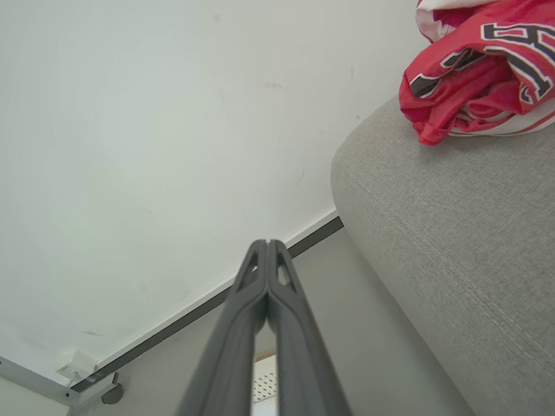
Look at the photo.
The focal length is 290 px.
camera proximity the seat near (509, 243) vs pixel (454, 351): seat near (509, 243)
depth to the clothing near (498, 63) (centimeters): 21.7
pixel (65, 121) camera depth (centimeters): 60.0
